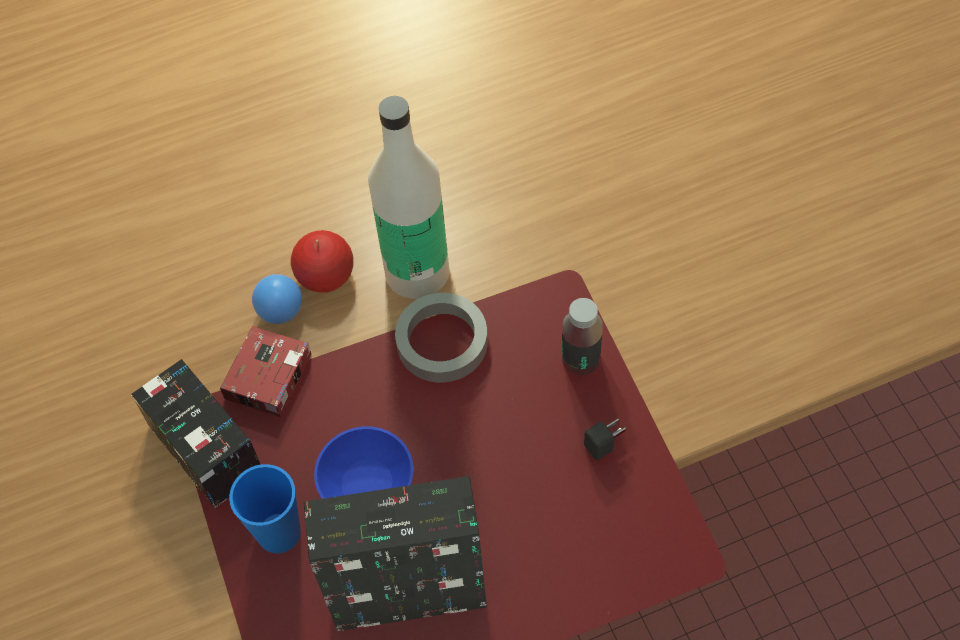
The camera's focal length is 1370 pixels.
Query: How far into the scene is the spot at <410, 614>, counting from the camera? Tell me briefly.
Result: Approximately 139 cm.
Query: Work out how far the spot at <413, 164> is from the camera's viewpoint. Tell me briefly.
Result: Approximately 141 cm.
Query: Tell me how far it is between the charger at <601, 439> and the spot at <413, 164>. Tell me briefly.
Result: About 35 cm, straight-line.
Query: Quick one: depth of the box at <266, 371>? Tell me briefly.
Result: 152 cm, roughly.
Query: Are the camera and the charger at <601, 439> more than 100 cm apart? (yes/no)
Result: yes
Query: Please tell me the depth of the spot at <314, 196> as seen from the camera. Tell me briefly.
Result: Somewhere near 168 cm.
